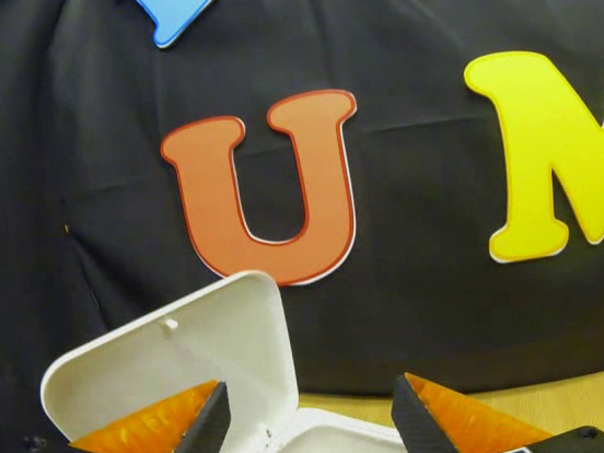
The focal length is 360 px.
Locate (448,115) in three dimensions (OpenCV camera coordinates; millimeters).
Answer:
(174, -154, 377)

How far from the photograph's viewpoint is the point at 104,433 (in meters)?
0.08

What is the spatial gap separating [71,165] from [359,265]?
57.0cm

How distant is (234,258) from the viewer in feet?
1.70

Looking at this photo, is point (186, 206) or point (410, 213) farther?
point (186, 206)

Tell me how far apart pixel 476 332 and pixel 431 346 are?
0.07 metres

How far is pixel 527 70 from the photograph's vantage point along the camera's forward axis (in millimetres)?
322

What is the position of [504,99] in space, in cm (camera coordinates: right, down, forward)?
(23.9, -17.6, 34.1)

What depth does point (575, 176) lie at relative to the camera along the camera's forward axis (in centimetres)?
32.7

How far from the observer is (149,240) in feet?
1.83

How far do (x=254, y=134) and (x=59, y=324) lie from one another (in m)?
0.56

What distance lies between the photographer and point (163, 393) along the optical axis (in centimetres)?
16.3

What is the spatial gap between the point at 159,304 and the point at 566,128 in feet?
2.33

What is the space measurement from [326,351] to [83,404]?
1.443 feet

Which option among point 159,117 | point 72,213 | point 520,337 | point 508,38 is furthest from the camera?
point 72,213

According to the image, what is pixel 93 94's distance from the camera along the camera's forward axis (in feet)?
1.75

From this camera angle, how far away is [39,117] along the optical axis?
0.54 meters

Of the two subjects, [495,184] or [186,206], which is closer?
[495,184]

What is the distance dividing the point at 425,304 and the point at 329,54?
0.41 metres

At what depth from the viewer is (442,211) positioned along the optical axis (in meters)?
0.41

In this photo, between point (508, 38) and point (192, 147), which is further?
point (192, 147)

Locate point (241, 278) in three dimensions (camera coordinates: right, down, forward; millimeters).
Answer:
(-37, 36, 209)

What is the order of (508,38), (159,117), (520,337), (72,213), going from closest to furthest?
(508,38), (520,337), (159,117), (72,213)
